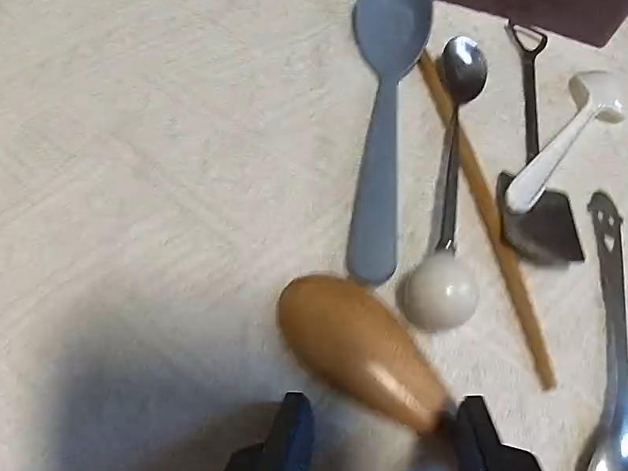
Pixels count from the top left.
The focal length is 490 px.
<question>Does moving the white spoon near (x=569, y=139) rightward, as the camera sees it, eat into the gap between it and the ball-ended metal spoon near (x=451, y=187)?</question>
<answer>no</answer>
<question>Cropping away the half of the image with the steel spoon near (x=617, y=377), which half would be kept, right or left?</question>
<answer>left</answer>
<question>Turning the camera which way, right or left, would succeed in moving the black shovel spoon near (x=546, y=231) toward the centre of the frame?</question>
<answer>right</answer>
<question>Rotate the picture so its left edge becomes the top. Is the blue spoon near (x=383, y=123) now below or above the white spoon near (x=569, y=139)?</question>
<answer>above</answer>
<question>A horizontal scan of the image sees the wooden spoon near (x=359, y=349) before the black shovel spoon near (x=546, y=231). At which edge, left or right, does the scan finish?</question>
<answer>right</answer>
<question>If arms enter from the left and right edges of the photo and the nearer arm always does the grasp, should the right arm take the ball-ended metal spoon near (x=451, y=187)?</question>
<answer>yes</answer>
